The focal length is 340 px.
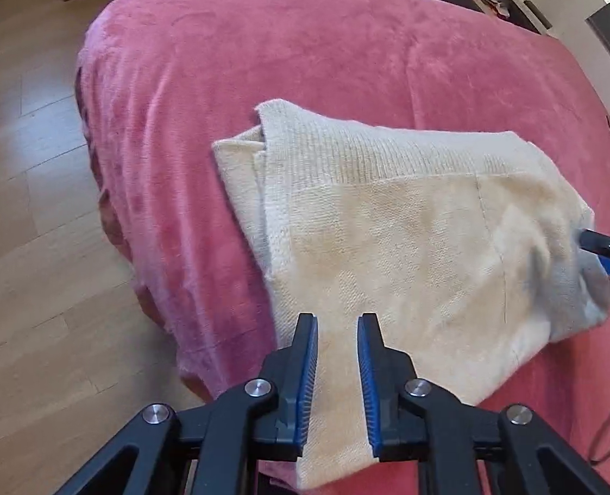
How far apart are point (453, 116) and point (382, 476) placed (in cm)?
34.4

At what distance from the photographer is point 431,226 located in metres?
0.203

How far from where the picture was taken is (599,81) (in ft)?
3.226

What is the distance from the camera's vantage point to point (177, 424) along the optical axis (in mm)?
70

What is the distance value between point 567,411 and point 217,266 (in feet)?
1.253

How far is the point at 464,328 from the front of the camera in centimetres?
19.7

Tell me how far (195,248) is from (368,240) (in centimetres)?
10.3

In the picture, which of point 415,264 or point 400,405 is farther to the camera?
point 415,264

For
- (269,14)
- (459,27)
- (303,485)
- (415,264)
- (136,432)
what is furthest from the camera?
(459,27)

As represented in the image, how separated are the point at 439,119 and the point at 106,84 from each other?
313mm

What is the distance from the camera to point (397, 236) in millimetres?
196

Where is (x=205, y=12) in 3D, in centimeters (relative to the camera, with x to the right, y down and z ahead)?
(-10.2, -22.0, 25.1)

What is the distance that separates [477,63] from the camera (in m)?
0.385

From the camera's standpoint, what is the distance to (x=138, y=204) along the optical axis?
7.67 inches

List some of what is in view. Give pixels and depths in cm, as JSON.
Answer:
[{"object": "cream knitted sweater", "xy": [397, 235], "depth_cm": 19.6}]

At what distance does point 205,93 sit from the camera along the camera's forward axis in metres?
0.225

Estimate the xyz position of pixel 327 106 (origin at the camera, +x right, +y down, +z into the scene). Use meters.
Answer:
(0.017, -0.117, 0.260)

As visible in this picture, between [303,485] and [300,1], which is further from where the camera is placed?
[300,1]
